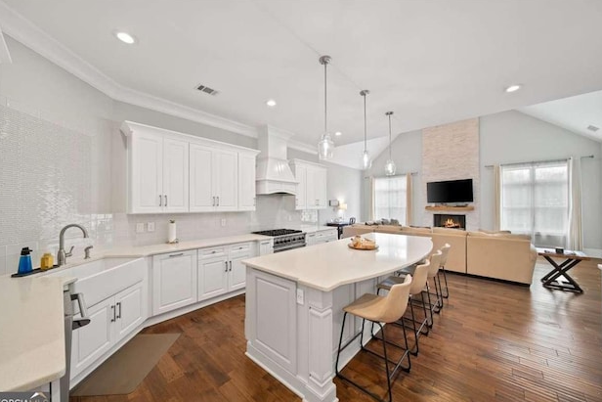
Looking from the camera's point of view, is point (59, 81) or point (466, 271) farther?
point (466, 271)

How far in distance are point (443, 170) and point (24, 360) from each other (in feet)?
29.0

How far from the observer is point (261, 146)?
4.43 m

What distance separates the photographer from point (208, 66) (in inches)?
95.7

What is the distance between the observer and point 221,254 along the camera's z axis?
3.25 m

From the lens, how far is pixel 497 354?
2.12 metres

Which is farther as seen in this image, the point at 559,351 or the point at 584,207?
the point at 584,207

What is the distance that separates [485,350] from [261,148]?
417 centimetres

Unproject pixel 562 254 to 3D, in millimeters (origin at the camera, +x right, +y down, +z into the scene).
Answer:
(4139, 855, 3636)

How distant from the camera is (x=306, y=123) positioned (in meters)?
4.22

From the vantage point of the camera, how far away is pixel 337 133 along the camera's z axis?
189 inches

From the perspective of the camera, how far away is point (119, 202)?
2793mm

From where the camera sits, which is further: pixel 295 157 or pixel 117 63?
pixel 295 157

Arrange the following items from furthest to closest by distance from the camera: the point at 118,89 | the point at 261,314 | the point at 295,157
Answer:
the point at 295,157 → the point at 118,89 → the point at 261,314

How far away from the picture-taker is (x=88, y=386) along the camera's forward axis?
1752mm

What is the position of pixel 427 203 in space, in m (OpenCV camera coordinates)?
(4.22, 0.11, 7.67)

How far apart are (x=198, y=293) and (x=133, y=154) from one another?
75.6 inches

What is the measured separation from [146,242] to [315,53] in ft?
10.0

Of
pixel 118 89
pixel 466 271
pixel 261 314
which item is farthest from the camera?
pixel 466 271

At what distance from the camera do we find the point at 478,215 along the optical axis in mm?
6869

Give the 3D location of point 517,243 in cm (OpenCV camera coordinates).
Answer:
(356, 70, 378)

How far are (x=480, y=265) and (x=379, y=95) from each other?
3512 mm

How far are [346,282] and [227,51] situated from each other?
2.32m
